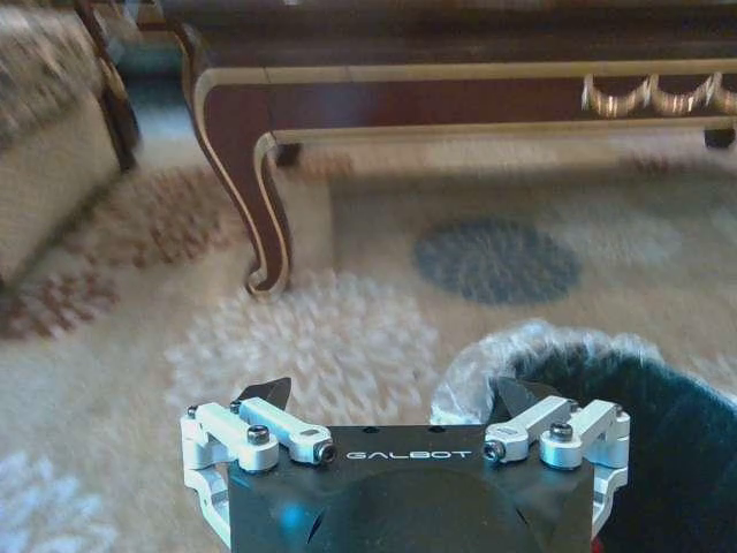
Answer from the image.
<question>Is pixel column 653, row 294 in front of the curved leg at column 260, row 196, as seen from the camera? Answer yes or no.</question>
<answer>No.</answer>
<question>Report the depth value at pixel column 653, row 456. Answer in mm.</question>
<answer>393 mm.</answer>
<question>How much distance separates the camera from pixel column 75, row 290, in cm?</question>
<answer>91.2 cm.</answer>
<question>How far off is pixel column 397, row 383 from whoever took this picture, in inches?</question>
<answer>27.9 in.</answer>
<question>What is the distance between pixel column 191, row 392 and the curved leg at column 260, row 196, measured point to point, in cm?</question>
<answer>33.8 cm.</answer>
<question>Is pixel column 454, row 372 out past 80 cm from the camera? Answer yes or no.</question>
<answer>No.</answer>
